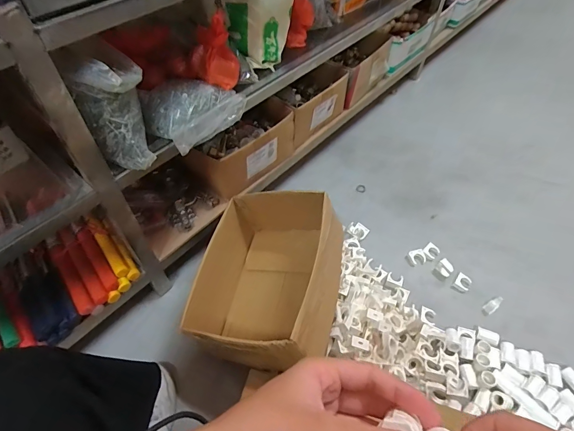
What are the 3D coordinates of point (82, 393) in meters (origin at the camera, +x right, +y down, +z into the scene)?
(-0.174, 0.151, 0.298)

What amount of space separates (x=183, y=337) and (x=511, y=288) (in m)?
0.683

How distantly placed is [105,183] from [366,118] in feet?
2.783

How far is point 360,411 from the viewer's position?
0.233m

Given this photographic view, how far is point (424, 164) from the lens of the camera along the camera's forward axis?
0.994m

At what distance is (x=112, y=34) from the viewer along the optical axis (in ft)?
1.618

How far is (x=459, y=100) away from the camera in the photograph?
1.201 m

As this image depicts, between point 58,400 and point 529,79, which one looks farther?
point 529,79

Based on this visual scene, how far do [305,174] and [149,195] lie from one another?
1.322 ft

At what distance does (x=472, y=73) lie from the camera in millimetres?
1268

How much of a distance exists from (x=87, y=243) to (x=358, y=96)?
0.759 metres

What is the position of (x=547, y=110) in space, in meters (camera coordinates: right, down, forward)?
(0.832, -0.338, 1.139)

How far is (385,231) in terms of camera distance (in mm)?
853

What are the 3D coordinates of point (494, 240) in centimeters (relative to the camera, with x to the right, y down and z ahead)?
(48.0, 5.7, 83.1)

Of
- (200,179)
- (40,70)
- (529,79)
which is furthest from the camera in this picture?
(529,79)

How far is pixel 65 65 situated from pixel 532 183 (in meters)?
1.081

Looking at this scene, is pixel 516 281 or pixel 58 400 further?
pixel 516 281

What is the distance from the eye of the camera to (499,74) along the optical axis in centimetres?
126.0

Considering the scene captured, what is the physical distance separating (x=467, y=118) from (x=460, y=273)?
0.609 meters

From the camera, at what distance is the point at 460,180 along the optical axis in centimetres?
94.8

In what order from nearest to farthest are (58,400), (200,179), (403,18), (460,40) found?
(58,400) < (200,179) < (403,18) < (460,40)

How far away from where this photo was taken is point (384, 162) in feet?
3.269

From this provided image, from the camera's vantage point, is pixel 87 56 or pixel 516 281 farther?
pixel 516 281
